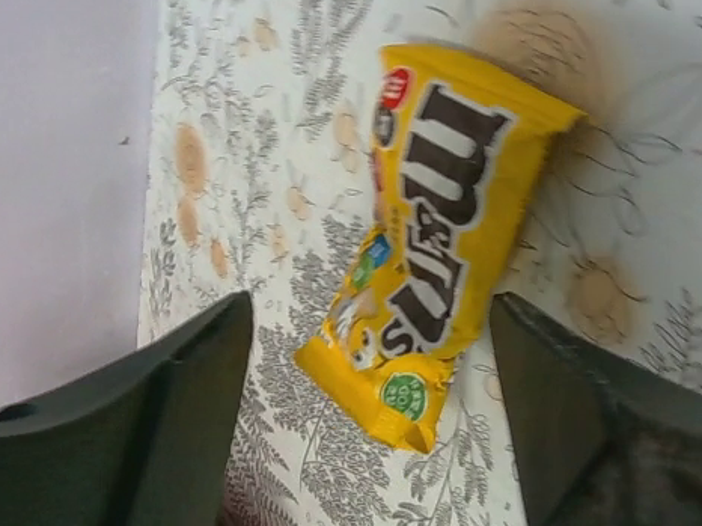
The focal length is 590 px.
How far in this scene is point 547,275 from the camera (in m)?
0.154

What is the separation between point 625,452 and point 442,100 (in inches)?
3.66

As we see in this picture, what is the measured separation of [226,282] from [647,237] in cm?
23.2

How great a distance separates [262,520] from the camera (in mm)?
356

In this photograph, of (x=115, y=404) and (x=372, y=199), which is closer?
(x=115, y=404)

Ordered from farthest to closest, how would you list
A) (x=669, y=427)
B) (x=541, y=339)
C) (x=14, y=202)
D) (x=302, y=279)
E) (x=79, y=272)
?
(x=79, y=272) > (x=14, y=202) > (x=302, y=279) > (x=541, y=339) > (x=669, y=427)

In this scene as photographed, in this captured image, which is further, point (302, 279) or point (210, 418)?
point (302, 279)

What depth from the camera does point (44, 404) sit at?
0.272ft

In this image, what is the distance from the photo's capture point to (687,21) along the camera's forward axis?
11.3 cm

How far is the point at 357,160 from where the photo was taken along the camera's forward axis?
0.207 m

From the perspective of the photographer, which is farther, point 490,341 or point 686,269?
point 490,341

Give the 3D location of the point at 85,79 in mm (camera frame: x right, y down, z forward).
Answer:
(-159, -110, 352)

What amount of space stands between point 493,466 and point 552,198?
9.1cm

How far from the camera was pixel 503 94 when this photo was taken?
131 millimetres

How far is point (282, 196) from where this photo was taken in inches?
9.98

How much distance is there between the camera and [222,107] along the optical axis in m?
0.278

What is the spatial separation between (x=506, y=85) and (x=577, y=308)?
59mm

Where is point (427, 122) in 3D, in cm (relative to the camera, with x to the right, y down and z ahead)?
(1.9, -3.5, 14.3)

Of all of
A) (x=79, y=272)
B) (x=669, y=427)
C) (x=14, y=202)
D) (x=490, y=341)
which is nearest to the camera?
(x=669, y=427)

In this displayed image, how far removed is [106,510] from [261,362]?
0.236 metres

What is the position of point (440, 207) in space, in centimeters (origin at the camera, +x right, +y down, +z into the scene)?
(2.2, -1.4, 14.6)

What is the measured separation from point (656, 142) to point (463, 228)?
4.7cm

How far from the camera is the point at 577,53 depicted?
0.132 meters
